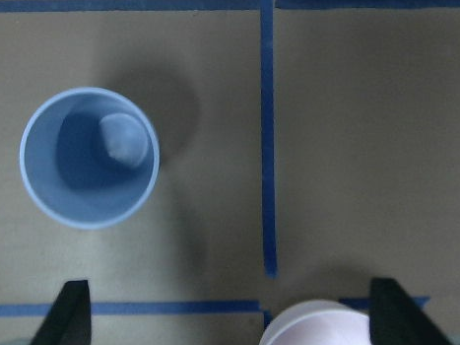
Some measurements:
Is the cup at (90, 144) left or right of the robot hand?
left
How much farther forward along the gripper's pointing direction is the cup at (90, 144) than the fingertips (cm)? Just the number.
20.1
